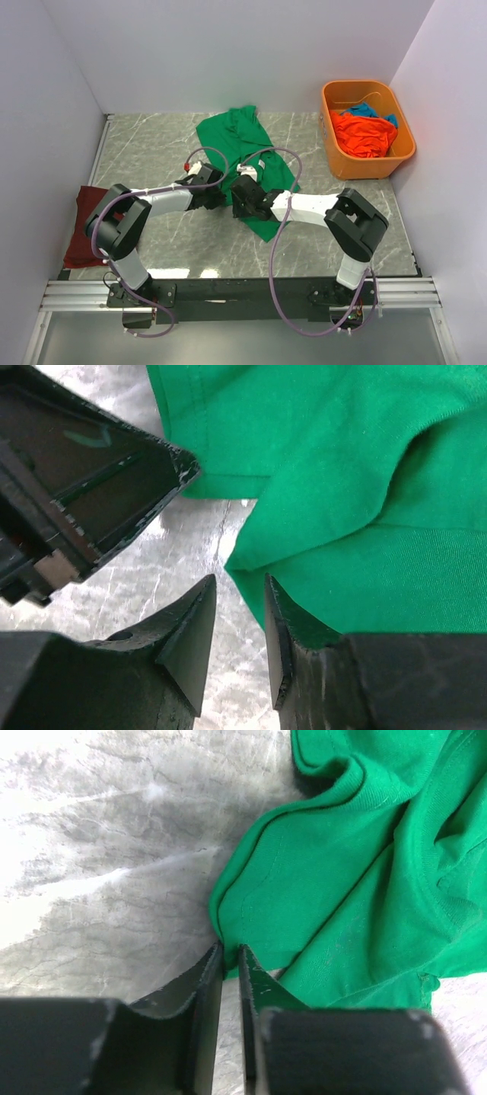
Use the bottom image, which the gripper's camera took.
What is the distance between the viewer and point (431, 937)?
159 mm

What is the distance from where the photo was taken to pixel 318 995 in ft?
0.59

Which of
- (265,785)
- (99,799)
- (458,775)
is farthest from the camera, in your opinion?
(458,775)

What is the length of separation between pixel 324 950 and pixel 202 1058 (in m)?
0.11

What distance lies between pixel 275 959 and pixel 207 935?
0.04 meters

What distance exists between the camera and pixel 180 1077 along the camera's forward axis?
0.220 feet

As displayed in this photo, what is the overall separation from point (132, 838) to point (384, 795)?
0.10 m

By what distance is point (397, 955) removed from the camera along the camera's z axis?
0.17m

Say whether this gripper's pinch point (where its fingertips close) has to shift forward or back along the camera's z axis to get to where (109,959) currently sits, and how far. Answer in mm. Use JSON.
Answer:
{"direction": "back", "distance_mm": 20}

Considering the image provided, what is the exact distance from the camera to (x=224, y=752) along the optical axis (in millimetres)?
116

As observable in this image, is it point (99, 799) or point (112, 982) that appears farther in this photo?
point (112, 982)

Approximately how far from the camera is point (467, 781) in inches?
6.11

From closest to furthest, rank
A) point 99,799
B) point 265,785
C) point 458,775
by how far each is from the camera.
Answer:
point 99,799, point 265,785, point 458,775

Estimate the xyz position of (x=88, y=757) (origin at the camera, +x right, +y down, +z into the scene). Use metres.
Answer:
(-0.051, -0.052, 0.098)

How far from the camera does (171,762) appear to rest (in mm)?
109

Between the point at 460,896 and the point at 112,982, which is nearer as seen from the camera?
the point at 112,982

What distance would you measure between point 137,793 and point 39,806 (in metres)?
0.03

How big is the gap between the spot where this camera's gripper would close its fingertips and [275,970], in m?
0.04

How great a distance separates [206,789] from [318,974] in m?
0.12

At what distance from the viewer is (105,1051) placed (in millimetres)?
35

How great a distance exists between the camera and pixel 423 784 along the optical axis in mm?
145

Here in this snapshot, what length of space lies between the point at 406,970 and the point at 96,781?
175mm

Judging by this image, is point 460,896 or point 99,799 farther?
point 460,896

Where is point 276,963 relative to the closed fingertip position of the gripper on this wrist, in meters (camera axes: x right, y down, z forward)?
(0.026, 0.010, 0.023)

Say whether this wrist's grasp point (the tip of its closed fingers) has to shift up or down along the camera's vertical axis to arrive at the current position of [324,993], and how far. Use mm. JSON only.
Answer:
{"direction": "down", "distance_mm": 31}

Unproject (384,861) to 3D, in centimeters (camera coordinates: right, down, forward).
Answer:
(8.0, -3.0, 16.8)

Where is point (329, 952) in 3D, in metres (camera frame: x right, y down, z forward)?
(0.051, 0.023, 0.175)
